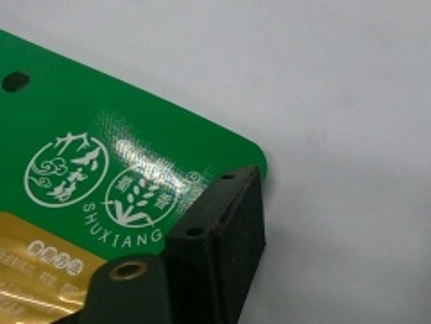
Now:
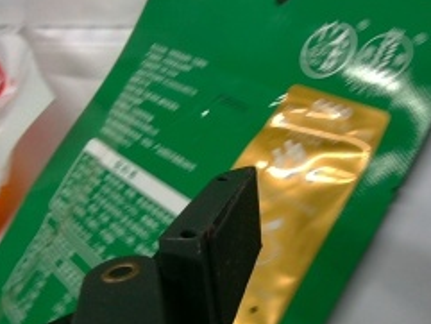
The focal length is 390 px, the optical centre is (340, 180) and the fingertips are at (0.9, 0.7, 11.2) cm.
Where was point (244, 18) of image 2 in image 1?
out of view
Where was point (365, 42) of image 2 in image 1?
[121, 169]
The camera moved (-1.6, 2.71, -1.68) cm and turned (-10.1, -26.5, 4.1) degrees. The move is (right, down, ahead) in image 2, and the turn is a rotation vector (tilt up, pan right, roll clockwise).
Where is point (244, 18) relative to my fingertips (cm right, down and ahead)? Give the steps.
Match in image 1: out of view, so can't triangulate
Depth by eye: about 16.2 cm
Right of the camera = (x - centre x) * depth / focal length = (244 - 340) * 16.2 / 390 = -4.0 cm
Down from the camera = (y - centre y) * depth / focal length = (18 - 180) * 16.2 / 390 = -6.7 cm
From the fingertips = (right, down, depth) - fingertips = (-4.0, -6.7, 16.2) - (0.9, 0.7, 11.2) = (-4.9, -7.4, 5.0) cm
Is that point where the fingertips would close? no
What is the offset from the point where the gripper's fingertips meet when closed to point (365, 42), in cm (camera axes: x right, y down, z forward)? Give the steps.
Match in image 1: (121, 169)
Lens distortion: small
With the camera's turn undone = (121, 169) rotated by (10.1, 26.5, -4.1) degrees = (317, 112)
Parallax in y = 112 - 42 = 70 px
Pixels from centre = 112 - 180 = -68 px
Depth = (focal length * move down - pixels from centre * move ahead) / parallax = (390 * 2.71 - (-68) * (-1.68)) / 70 = (1056.9 - 114.24) / 70 = 942.66 / 70 = 13.5 cm
Right of the camera = (x - centre x) * depth / focal length = (365 - 340) * 13.5 / 390 = 0.9 cm
Down from the camera = (y - centre y) * depth / focal length = (42 - 180) * 13.5 / 390 = -4.8 cm
From the fingertips = (right, down, depth) - fingertips = (0.9, -4.8, 13.5) - (0.9, 0.7, 11.2) = (0.0, -5.5, 2.3) cm
Is that point where the fingertips would close? no
